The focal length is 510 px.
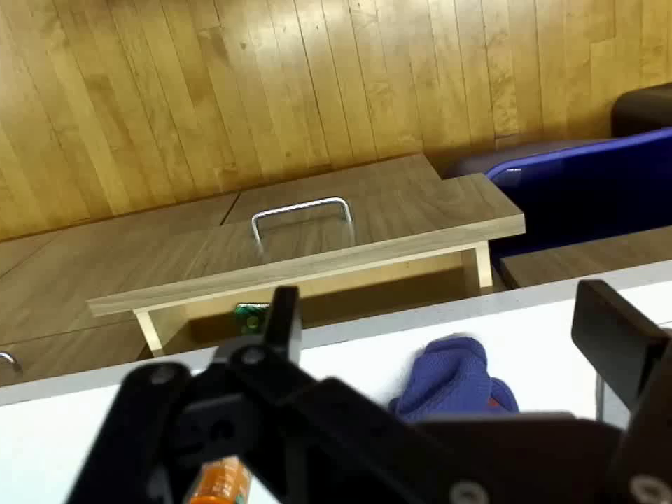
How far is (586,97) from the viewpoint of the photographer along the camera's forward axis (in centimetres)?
118.6

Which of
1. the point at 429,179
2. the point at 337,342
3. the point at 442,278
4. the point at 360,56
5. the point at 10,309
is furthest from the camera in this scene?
the point at 360,56

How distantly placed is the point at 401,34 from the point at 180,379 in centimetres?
115.4

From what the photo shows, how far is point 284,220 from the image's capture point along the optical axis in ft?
1.95

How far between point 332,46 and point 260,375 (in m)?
1.14

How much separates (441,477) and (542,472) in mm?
23

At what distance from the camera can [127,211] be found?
1.29 m

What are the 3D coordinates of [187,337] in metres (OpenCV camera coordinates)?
(-0.175, 0.101, 0.605)

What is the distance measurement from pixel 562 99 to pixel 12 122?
1.30m

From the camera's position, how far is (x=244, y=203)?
1093mm

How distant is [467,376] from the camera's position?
434 mm

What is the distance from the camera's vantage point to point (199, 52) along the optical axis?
1151 millimetres

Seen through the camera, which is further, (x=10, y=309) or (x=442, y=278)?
(x=10, y=309)

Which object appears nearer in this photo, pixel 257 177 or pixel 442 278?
pixel 442 278

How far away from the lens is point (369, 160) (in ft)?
4.06

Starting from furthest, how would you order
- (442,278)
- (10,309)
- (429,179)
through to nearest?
(429,179), (10,309), (442,278)

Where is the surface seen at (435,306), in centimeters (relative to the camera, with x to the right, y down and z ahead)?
(9.5, 5.2, 48.7)

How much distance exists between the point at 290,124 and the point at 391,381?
848 millimetres

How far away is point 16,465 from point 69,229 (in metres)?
0.82

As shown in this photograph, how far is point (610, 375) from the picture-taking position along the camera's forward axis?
0.456ft

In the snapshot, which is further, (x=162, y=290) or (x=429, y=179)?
(x=429, y=179)

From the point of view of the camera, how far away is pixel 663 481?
72 mm

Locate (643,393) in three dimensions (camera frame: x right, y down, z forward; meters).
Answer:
(0.057, 0.026, 0.095)
